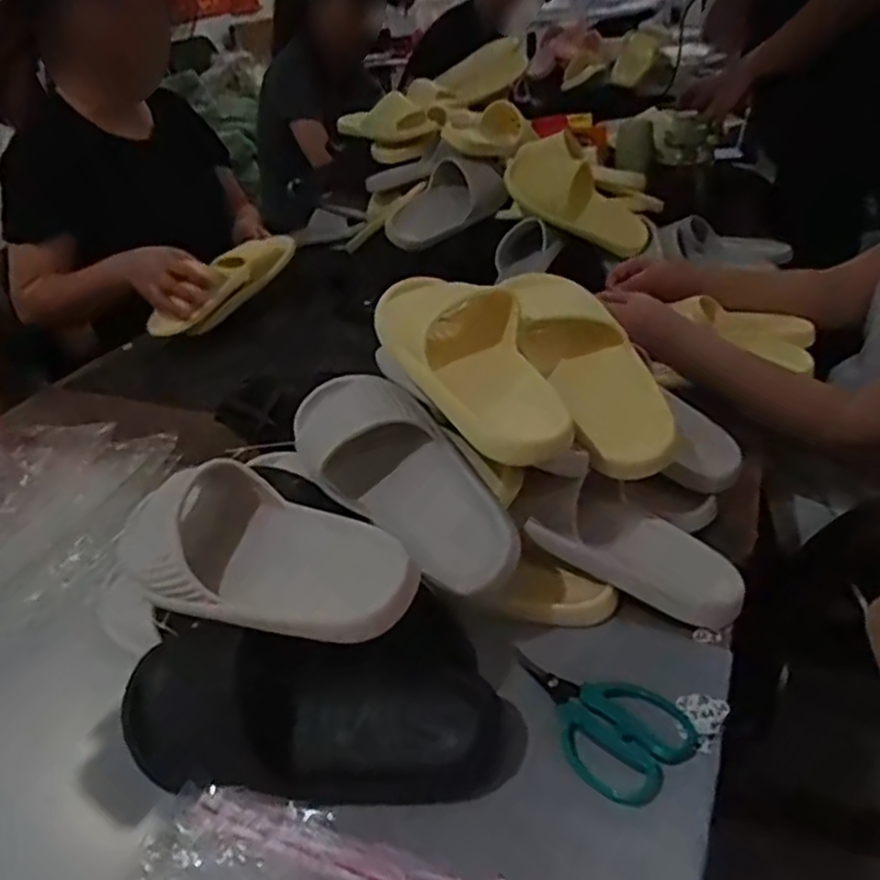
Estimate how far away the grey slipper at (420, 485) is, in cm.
59.8
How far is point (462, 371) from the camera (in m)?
0.553
